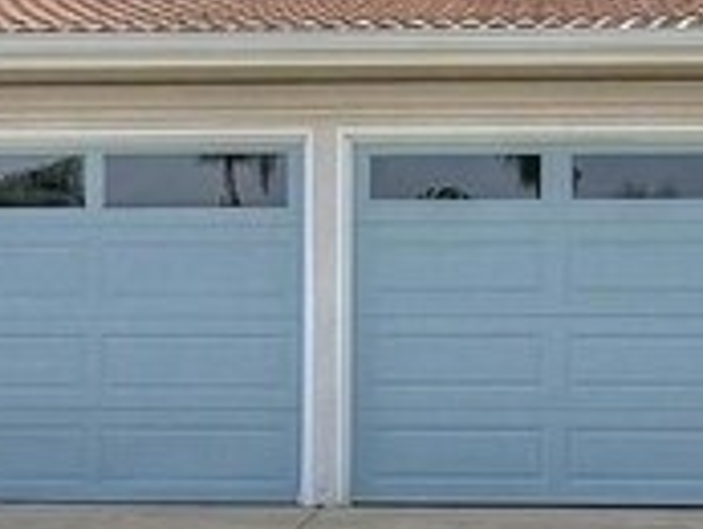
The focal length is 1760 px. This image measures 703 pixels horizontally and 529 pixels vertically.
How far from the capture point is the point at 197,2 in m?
13.2

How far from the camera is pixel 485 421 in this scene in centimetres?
1141

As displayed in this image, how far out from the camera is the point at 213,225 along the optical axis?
11654mm

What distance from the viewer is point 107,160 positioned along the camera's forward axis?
11.8 m

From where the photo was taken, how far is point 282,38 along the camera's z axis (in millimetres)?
10663

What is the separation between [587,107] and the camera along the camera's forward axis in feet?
36.7

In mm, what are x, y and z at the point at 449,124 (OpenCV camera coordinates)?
(636, -909, 11349)

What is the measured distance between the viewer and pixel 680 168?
36.9ft

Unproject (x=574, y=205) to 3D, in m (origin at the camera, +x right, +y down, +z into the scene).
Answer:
(1.44, -0.38, 11.25)

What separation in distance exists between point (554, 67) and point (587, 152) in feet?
2.32

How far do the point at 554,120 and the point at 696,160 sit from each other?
3.14 ft

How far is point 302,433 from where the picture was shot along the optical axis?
11583mm

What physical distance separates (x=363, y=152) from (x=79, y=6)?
2.59 metres

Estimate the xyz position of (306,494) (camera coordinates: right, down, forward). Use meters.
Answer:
(-0.28, 1.49, 11.58)

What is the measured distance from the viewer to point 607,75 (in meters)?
11.1
